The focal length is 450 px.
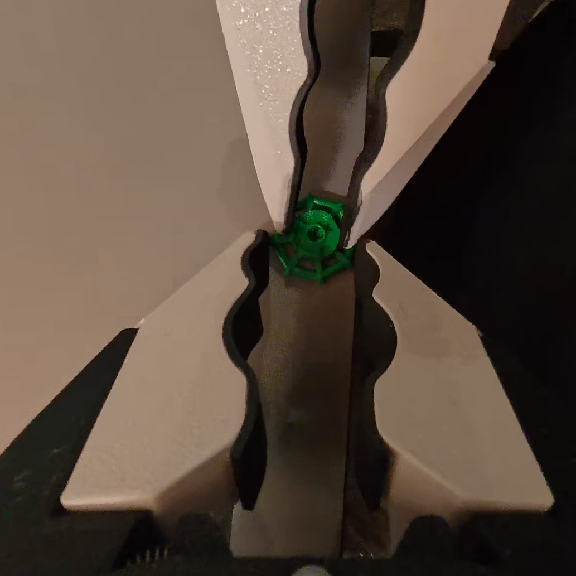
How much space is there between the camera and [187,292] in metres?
0.109

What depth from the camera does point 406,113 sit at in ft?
0.366

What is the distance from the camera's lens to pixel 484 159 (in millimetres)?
151

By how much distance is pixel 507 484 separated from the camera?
0.064 metres

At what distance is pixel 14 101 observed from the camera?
0.166 m

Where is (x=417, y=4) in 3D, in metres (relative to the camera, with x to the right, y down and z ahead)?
(0.031, -0.068, 0.105)

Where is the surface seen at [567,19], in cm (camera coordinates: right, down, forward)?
(9.9, -9.5, 15.1)

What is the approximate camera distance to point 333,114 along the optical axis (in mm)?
165

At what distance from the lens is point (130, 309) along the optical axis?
0.493 ft

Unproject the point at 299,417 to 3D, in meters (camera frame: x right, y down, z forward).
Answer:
(0.005, 0.041, 0.142)

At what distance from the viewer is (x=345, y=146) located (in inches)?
6.40

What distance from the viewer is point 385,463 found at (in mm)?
70
